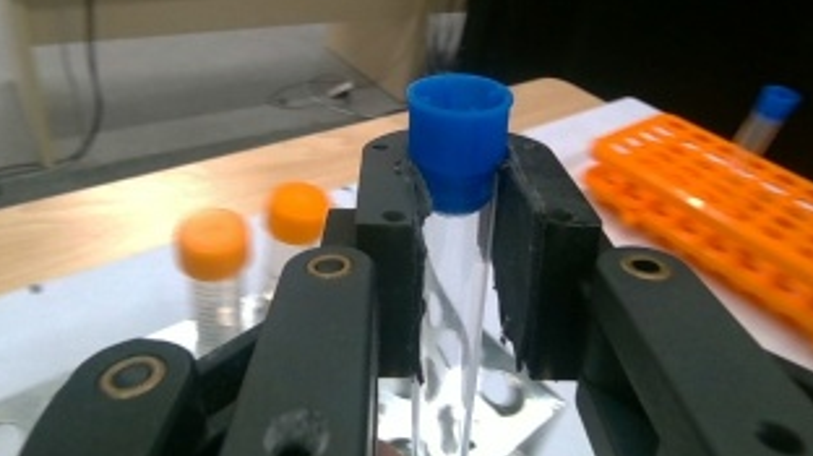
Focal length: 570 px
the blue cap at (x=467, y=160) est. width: 1.7cm
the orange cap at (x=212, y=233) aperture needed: 2.0cm
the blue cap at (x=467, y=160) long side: 2.6cm
